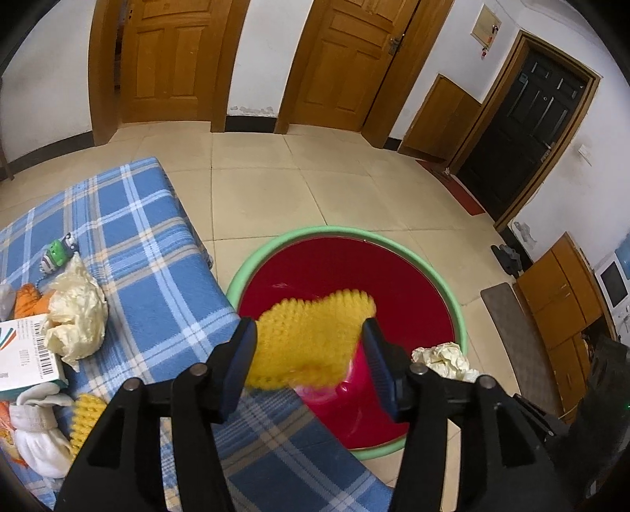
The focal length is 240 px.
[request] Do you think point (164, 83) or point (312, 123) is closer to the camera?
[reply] point (164, 83)
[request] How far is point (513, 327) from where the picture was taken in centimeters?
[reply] 104.1
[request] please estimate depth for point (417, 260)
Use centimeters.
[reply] 26.6
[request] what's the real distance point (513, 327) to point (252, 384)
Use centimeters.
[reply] 158.1
